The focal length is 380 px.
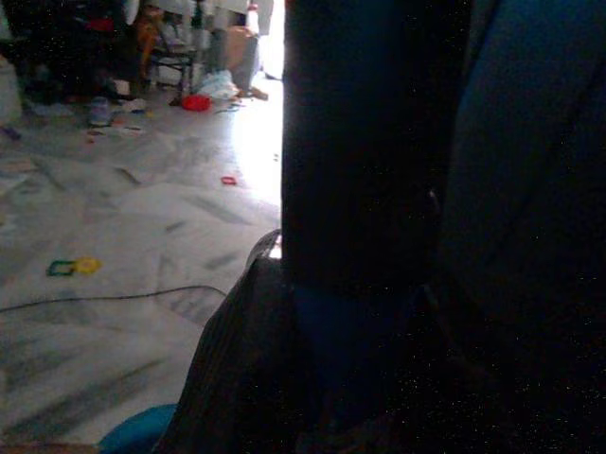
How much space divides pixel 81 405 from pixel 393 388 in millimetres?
1031

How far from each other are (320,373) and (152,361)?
3.504 ft

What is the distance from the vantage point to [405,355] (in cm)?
6.7

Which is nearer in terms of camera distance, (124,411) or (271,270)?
(271,270)

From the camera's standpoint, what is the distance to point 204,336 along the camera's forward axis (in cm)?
6.4

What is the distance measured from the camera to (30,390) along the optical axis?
0.879m

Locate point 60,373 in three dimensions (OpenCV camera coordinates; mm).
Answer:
(-584, 361, 923)

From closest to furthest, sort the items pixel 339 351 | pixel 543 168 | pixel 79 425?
1. pixel 339 351
2. pixel 543 168
3. pixel 79 425

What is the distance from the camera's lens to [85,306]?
111.1cm

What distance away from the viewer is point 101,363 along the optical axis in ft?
3.169

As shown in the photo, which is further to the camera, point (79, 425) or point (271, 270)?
point (79, 425)

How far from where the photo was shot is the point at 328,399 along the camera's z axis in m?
0.066

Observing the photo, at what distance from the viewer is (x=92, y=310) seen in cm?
110.6

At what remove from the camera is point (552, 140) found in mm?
462

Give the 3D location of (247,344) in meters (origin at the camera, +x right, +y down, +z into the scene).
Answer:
(-0.008, 0.018, 0.057)

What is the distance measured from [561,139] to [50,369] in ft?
3.694

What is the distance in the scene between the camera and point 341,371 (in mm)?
65

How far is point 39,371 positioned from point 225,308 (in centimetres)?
110.6

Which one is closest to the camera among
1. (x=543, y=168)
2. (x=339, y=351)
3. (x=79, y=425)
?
(x=339, y=351)

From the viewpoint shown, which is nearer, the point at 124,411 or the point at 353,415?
the point at 353,415

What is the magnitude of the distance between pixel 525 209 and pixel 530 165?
0.059 meters

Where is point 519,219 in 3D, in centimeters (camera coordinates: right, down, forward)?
(29.0, -0.4, 51.5)

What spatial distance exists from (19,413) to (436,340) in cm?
107.6
